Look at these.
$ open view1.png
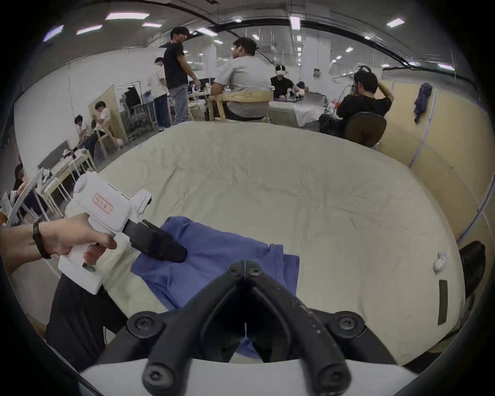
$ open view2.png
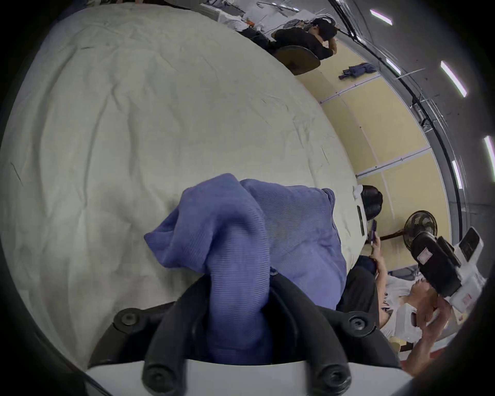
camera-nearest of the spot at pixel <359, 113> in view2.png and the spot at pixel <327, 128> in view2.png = spot at pixel <327, 128> in view2.png
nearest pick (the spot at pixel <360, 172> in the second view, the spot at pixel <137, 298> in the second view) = spot at pixel <137, 298> in the second view
